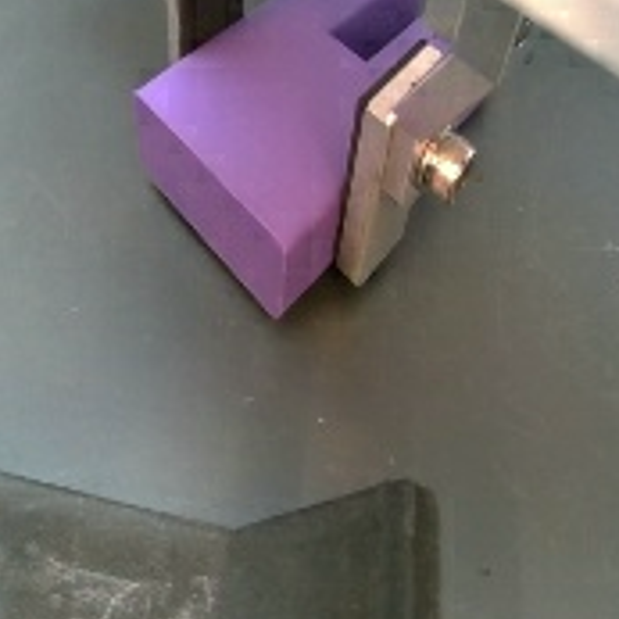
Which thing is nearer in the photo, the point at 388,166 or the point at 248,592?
the point at 248,592

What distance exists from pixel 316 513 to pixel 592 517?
0.067 meters

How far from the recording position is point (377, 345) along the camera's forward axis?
13.7 cm

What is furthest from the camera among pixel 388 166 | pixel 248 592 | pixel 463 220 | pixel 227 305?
pixel 463 220

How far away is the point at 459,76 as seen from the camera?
114mm

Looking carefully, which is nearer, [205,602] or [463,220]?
[205,602]

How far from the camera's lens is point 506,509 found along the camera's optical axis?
0.402ft

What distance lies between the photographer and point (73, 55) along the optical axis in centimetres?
17.1

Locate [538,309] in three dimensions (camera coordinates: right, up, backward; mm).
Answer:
(57, 0, -147)

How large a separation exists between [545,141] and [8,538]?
164mm

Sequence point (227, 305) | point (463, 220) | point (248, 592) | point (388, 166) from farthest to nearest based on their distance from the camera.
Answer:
point (463, 220) → point (227, 305) → point (388, 166) → point (248, 592)

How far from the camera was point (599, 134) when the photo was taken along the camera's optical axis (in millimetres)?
181

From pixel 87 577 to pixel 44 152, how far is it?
0.095m

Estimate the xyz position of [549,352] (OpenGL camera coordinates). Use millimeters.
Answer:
(57, -8, -142)

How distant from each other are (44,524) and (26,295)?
0.157ft

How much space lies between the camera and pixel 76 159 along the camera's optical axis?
15.2cm

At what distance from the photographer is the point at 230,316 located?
5.31 inches

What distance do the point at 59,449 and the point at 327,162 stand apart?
0.077 meters

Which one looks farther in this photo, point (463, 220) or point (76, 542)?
point (463, 220)

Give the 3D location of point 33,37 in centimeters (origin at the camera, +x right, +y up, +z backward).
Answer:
(-9.1, 6.8, -17.3)

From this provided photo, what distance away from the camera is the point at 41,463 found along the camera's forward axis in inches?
4.44

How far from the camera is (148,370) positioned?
0.412ft
